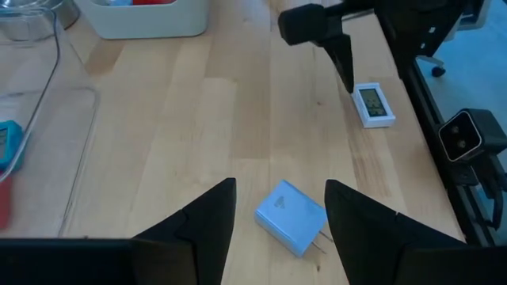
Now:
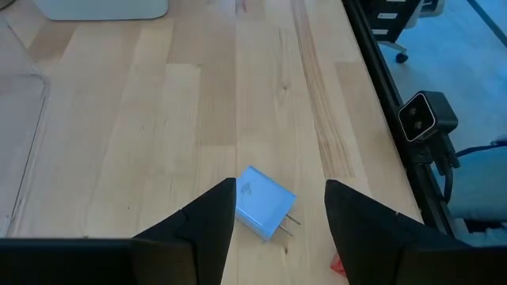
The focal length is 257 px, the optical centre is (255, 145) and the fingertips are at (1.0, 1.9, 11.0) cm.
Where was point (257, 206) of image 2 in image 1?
[290, 221]
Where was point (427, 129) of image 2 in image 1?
[472, 149]
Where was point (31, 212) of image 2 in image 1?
[80, 213]
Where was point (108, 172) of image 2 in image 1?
[148, 179]
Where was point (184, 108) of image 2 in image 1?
[219, 121]
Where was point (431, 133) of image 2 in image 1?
[476, 153]
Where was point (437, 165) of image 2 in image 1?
[484, 188]
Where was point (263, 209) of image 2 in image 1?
[295, 224]
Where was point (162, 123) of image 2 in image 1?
[198, 135]
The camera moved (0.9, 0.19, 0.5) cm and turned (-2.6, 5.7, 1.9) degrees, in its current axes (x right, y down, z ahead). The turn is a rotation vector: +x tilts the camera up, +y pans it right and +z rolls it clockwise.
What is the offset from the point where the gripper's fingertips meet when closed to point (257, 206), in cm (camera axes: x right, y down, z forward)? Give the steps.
Match in image 1: (290, 221)
Lens distortion: small
With the camera's turn undone = (290, 221) rotated by (2.6, -5.7, -1.9) degrees = (266, 207)
Parallax in x = 266 − 257 = 9 px, too small to triangulate
Estimated depth ≈ 22.8 cm
Right of the camera = (x − centre x) × depth / focal length = (257 − 255) × 22.8 / 257 = 0.2 cm
Down from the camera = (y − centre y) × depth / focal length = (206 − 145) × 22.8 / 257 = 5.4 cm
From the fingertips = (right, down, depth) − fingertips = (0.2, 5.4, 22.8) − (1.0, 1.9, 11.0) = (-0.8, 3.5, 11.8) cm
Is that point where the fingertips would close? no
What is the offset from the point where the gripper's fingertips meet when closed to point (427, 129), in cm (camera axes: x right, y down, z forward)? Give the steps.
Match in image 1: (472, 149)
Lens distortion: small
With the camera's turn undone = (472, 149) rotated by (2.6, -5.7, -1.9) degrees = (431, 131)
Parallax in x = 431 − 427 = 4 px, too small to triangulate
Estimated depth ≈ 26.8 cm
Right of the camera ≈ 18.1 cm
Down from the camera ≈ -1.6 cm
From the fingertips = (right, down, depth) − fingertips = (18.1, -1.6, 26.8) − (1.0, 1.9, 11.0) = (17.1, -3.5, 15.8) cm
Is that point where the fingertips would close? no
